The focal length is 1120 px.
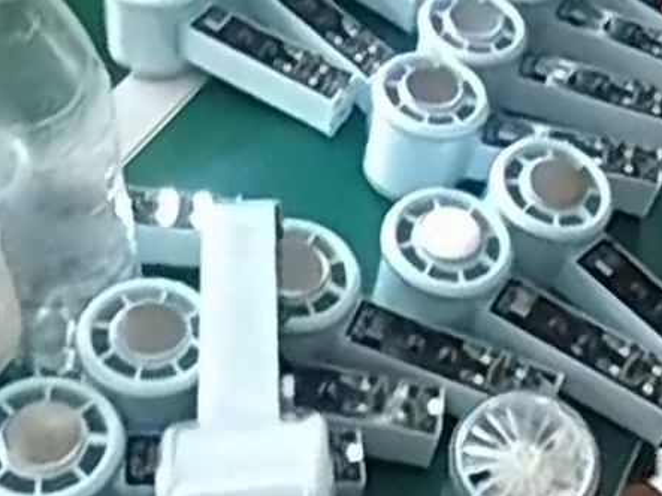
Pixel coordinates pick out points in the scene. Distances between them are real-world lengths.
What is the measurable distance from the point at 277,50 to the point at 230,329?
0.733 feet

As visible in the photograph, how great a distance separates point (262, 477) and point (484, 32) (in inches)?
11.98

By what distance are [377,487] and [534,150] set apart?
17.3cm

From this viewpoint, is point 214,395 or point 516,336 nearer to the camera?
point 214,395

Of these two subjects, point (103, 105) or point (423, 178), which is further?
point (423, 178)

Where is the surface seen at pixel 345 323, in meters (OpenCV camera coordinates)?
(0.006, 0.032, 0.477)

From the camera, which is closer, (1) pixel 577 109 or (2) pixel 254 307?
(2) pixel 254 307

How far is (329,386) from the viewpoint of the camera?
1.527 feet

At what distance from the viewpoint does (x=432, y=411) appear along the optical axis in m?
0.464

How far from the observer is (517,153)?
522 mm

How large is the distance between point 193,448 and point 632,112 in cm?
31.9

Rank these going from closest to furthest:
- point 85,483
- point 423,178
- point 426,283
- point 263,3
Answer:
point 85,483 < point 426,283 < point 423,178 < point 263,3

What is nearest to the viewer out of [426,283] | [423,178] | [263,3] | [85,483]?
[85,483]

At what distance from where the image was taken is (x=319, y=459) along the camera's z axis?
38.0 centimetres

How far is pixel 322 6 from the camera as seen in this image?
62.9cm

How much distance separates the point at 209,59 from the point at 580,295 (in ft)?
0.808

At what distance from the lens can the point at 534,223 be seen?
1.632ft

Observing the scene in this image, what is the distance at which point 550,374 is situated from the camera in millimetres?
482

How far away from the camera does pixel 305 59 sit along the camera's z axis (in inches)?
23.82

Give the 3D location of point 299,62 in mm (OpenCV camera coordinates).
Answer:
(-17, -100, 604)

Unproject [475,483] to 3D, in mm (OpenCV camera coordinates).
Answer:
(55, 89, 421)

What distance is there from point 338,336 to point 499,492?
0.095 metres

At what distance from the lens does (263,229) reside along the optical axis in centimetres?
45.2
